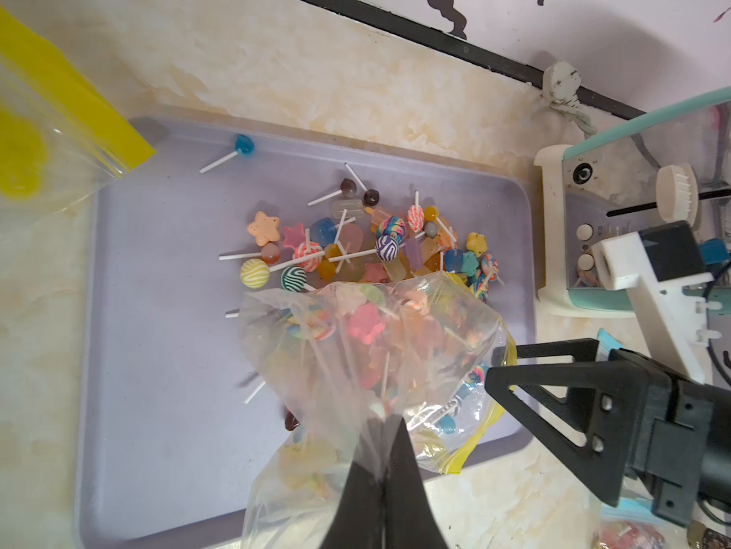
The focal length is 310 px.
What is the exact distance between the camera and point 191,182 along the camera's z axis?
0.729 ft

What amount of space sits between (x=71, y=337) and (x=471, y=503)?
0.345 meters

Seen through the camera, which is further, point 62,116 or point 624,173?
point 624,173

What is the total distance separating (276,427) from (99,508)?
0.348 ft

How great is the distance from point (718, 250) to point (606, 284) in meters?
0.106

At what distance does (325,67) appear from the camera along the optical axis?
264 millimetres

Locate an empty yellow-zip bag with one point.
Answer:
(8, 142)

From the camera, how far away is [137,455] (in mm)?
205

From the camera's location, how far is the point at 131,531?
20.3 centimetres

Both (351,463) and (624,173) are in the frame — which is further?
(624,173)

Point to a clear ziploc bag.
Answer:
(364, 342)

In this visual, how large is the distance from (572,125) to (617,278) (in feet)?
0.954

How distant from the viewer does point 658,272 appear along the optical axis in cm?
17.8

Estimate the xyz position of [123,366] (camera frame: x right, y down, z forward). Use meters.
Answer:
(-0.154, 0.055, 0.204)

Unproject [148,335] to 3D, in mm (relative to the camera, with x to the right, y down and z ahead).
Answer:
(-142, 37, 209)

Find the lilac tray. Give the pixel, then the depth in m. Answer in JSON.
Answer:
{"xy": [150, 309], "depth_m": 0.210}

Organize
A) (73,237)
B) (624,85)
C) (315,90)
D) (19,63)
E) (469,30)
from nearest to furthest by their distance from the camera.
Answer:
(19,63) → (73,237) → (315,90) → (469,30) → (624,85)

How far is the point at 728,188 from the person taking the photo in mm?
215

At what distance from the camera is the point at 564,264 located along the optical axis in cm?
30.4

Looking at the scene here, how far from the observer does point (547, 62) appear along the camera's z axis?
1.251 feet
